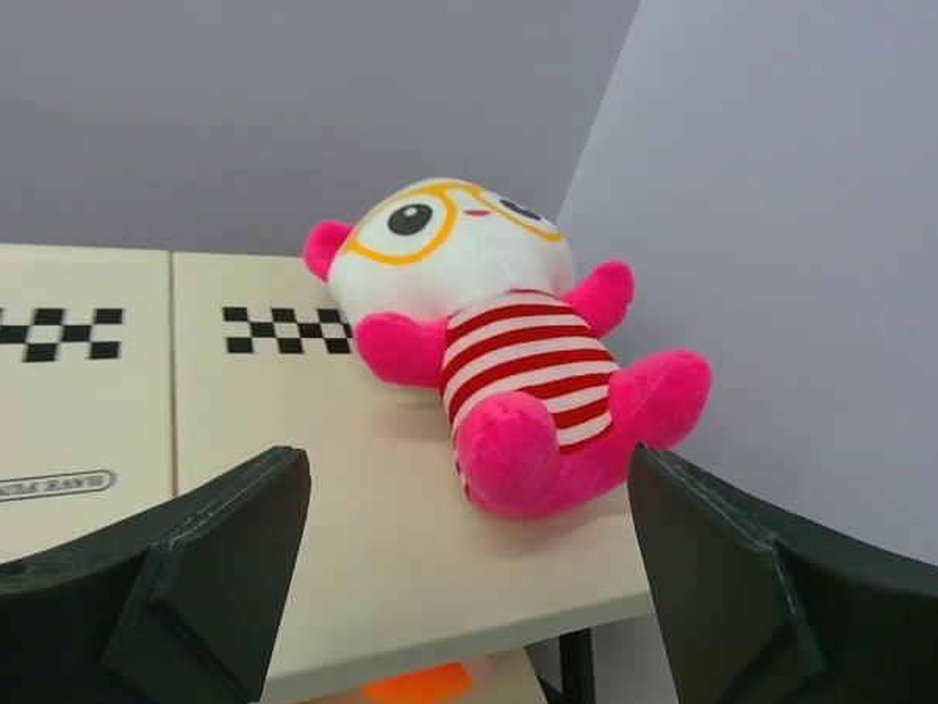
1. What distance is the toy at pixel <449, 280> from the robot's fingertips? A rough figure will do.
about 5 in
